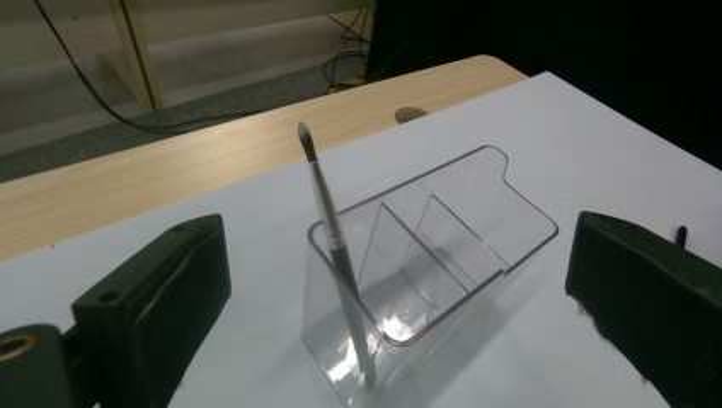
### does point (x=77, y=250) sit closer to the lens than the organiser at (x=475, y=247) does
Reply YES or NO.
NO

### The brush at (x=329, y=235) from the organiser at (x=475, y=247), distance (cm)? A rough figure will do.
Straight-line distance, the brush at (x=329, y=235) to the organiser at (x=475, y=247): 8 cm.

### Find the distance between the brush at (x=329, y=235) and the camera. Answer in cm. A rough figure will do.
In camera coordinates, the brush at (x=329, y=235) has a depth of 15 cm.

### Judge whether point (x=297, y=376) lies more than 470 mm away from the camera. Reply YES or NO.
NO

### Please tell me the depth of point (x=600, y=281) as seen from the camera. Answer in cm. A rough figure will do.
From the lens, point (x=600, y=281) is about 8 cm away.

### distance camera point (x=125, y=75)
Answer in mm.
Point (x=125, y=75) lies at roughly 1329 mm from the camera.

